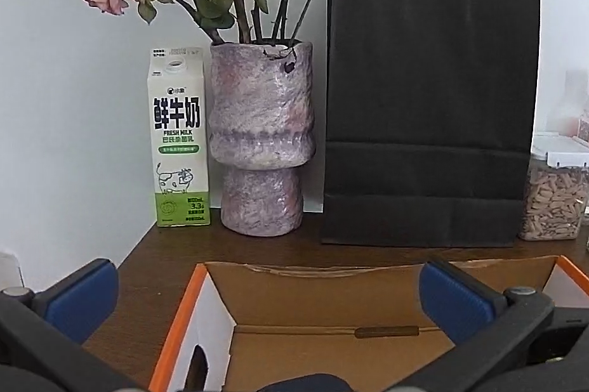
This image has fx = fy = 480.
<question>How wide does the milk carton at (x=179, y=183) measure (centimetres)?</question>
<answer>7.1 centimeters</answer>
<question>Which is closer: the milk carton at (x=179, y=183), the black paper bag at (x=430, y=60)?</question>
<answer>the black paper bag</answer>
<question>What size is the milk carton at (x=179, y=183) along its longest edge (centimetres)?</question>
<answer>23.5 centimeters</answer>
<question>Say how far the milk carton at (x=179, y=183) is from the black paper bag at (x=430, y=60). Use centimetres.</question>
<answer>35.2 centimeters</answer>
